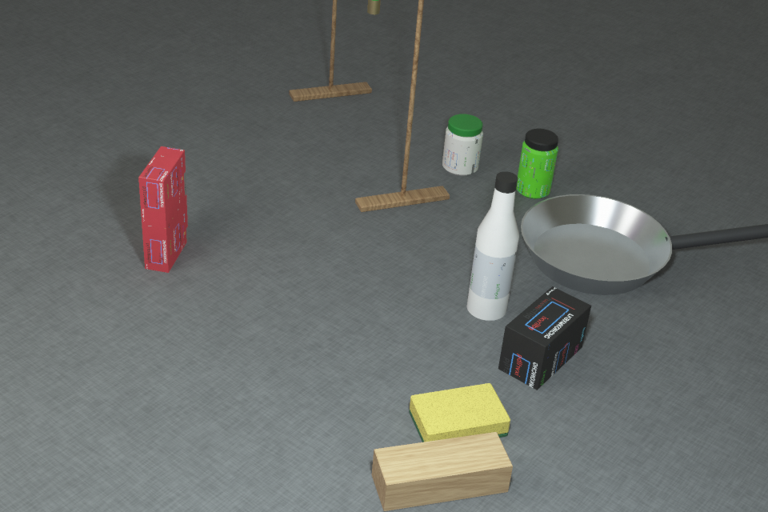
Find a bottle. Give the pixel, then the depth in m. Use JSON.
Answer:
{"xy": [495, 253], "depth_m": 1.596}

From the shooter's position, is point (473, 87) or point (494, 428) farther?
point (473, 87)

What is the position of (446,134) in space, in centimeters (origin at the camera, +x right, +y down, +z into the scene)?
(10.9, -21.1, 196.5)

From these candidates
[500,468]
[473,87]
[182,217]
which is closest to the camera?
[500,468]

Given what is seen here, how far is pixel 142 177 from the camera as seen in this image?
1.615 m

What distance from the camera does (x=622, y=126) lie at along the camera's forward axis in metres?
2.183

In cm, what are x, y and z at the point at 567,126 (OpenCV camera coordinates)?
(35.3, -25.0, 216.8)

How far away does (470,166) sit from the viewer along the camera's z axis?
1978 millimetres

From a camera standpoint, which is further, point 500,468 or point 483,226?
point 483,226

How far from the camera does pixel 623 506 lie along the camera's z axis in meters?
1.390

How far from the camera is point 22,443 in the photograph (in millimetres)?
1405

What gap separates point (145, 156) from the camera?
6.475ft

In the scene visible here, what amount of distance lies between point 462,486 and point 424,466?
0.054m

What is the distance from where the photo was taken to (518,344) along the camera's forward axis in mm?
1534

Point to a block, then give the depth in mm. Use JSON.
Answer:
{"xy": [441, 470], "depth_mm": 1352}

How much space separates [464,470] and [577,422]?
222 millimetres

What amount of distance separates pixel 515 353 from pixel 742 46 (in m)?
1.309

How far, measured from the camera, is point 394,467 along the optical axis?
4.432ft

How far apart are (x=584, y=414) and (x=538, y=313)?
151 millimetres
